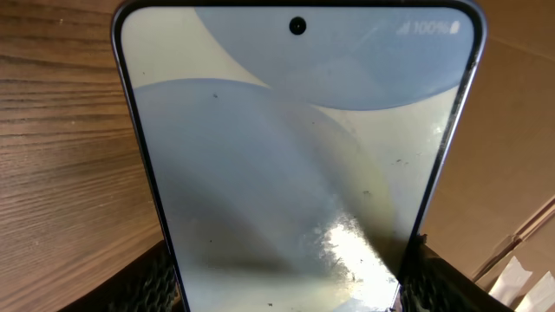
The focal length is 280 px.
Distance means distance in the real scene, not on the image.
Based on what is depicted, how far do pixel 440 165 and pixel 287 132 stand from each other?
0.129ft

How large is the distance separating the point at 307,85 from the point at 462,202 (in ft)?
2.83

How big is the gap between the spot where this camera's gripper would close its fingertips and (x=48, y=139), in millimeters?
151

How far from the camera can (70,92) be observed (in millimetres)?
154

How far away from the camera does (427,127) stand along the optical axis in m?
0.06

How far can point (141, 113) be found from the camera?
65mm

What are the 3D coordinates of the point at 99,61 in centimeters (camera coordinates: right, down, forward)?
(-10.1, -5.3, 15.7)

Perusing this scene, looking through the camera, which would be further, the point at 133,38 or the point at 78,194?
the point at 78,194

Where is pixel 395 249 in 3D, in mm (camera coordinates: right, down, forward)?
(34, 27, 82)

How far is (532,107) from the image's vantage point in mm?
642

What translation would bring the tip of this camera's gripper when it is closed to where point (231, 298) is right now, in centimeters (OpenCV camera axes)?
(-1.5, 1.5, 0.1)

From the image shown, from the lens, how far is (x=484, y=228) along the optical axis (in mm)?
735

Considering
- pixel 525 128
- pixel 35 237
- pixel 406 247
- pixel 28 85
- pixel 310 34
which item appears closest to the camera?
pixel 310 34

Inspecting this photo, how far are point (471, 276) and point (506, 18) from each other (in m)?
0.67

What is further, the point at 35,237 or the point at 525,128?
the point at 525,128

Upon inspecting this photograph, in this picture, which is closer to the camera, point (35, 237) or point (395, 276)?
point (395, 276)

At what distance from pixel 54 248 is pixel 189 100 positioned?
0.21 m

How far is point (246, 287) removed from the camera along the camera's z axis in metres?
0.09

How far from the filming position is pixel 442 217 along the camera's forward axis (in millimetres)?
792

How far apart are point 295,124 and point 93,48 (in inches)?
5.70

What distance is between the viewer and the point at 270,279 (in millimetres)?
90

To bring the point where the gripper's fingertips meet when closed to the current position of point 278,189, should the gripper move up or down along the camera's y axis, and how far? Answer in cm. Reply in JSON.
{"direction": "up", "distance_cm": 2.5}

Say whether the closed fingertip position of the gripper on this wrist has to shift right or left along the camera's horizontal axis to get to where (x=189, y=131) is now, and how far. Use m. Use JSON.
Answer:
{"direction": "left", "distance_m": 0.020}

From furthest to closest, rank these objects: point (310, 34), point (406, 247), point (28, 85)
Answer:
1. point (28, 85)
2. point (406, 247)
3. point (310, 34)

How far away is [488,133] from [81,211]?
838 mm

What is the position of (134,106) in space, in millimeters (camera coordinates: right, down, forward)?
(-33, -12, 64)

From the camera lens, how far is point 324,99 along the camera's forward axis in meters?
0.06
